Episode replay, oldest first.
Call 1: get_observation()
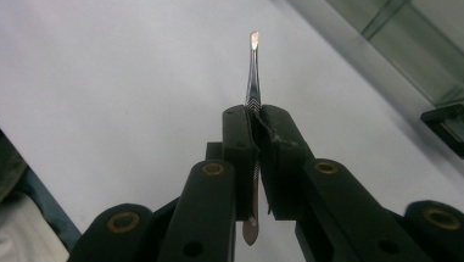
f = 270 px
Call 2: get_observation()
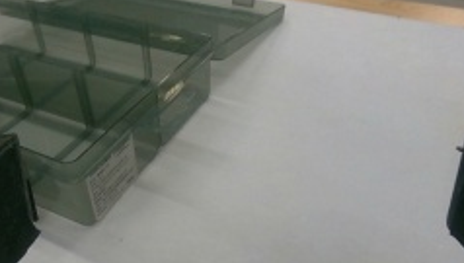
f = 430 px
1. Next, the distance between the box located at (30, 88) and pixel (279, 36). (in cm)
19.9 cm
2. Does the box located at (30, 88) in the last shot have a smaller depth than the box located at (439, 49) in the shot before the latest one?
no
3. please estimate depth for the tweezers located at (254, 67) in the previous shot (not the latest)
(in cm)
11.3 cm
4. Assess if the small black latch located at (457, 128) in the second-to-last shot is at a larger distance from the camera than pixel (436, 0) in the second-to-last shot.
no
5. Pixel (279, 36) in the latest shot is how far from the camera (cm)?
35.6 cm
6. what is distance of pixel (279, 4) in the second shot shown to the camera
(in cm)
38.2 cm
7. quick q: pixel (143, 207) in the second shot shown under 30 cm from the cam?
yes
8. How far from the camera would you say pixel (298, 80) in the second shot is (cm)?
30.0 cm
